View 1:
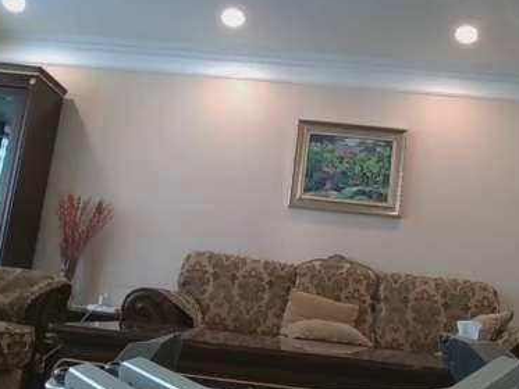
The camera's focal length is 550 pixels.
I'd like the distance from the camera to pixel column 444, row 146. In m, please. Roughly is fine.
3.9
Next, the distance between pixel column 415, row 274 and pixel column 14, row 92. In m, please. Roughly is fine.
3.1
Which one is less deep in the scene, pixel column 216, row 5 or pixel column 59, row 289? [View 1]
pixel column 59, row 289
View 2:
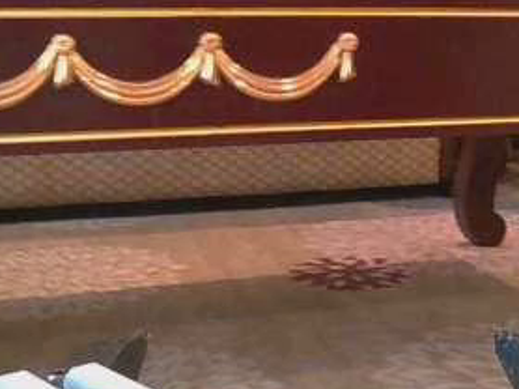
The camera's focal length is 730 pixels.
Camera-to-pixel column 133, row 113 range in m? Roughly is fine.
0.6
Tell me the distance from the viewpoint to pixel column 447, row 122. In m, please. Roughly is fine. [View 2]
0.6
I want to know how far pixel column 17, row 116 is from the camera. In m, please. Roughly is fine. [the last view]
0.6
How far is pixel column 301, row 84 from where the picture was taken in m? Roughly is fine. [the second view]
0.6
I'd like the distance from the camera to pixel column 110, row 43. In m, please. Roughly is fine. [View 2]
0.6
